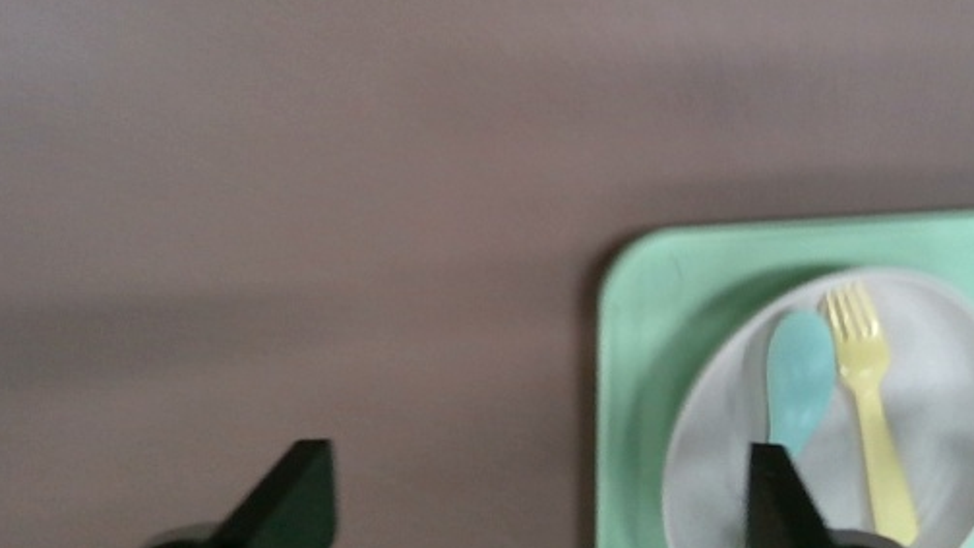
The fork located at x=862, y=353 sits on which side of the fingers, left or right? Right, I think.
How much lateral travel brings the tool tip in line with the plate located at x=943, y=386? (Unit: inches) Roughly 8.1 in right.
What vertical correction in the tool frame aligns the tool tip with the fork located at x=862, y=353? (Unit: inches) Move 1.2 in down.
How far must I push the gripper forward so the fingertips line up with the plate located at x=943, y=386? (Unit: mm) Still 241 mm.
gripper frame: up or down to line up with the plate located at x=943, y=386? It's down in the gripper's frame.
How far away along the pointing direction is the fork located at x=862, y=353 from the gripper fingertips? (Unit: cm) Close to 22.0 cm.
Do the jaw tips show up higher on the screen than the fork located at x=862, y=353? No.
